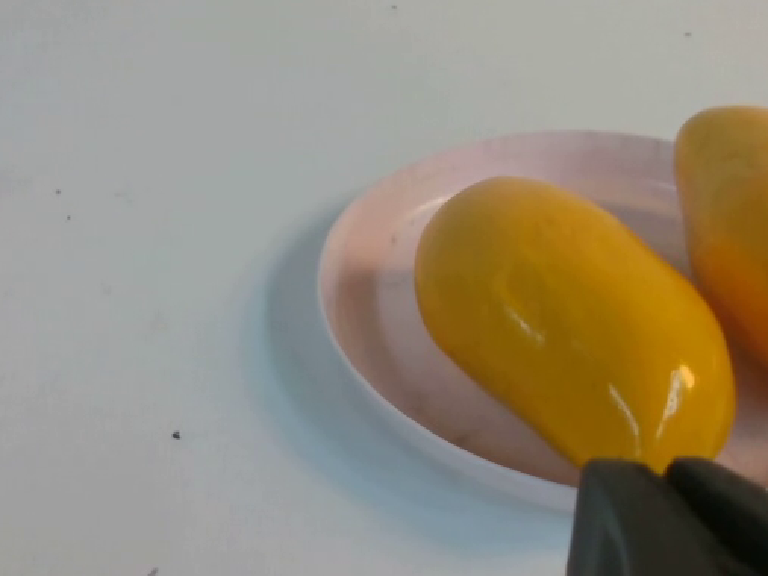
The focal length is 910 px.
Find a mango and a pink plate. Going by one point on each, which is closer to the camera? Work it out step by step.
Mango: pixel (564, 314), depth ~ 24.3 cm
Pink plate: pixel (435, 408), depth ~ 29.1 cm
Depths: 24.3 < 29.1
Closer to the camera: mango
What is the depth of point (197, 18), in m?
0.523
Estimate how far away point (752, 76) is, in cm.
43.2
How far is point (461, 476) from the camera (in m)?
0.271
